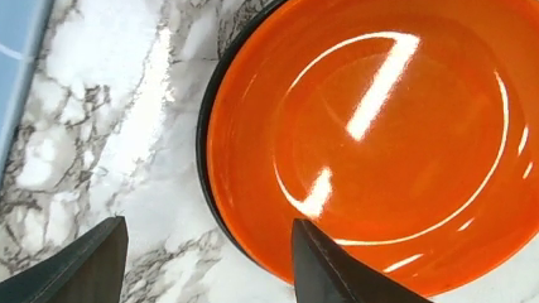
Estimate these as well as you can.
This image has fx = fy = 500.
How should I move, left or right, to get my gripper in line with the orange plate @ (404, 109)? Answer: right
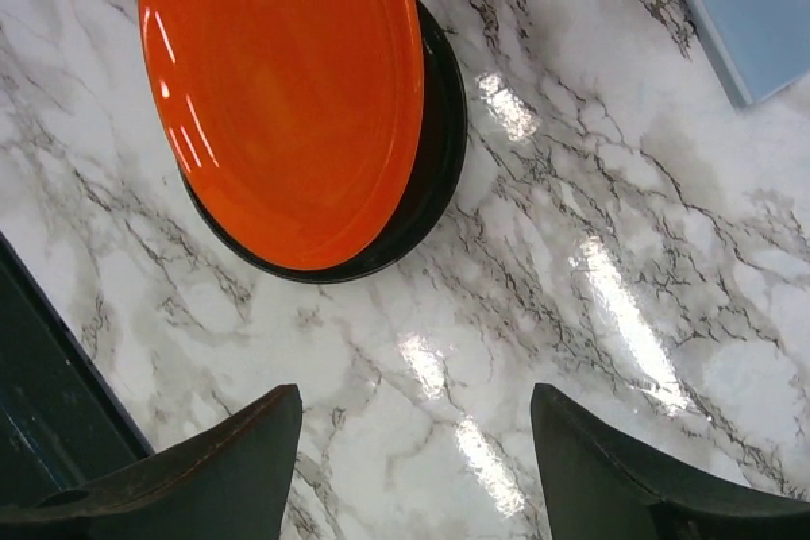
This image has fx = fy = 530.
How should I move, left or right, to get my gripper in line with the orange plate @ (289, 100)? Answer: left
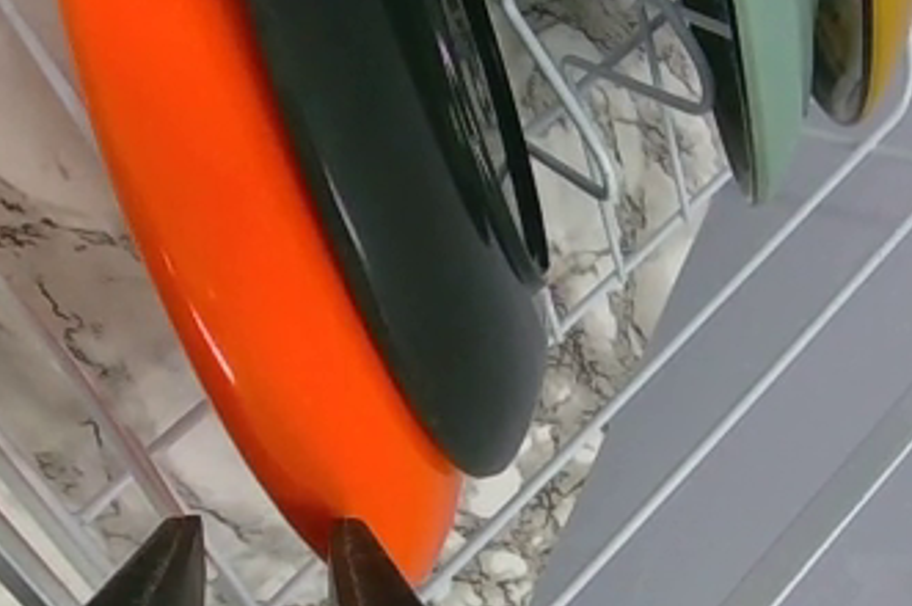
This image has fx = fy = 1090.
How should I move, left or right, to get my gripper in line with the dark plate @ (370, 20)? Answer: right
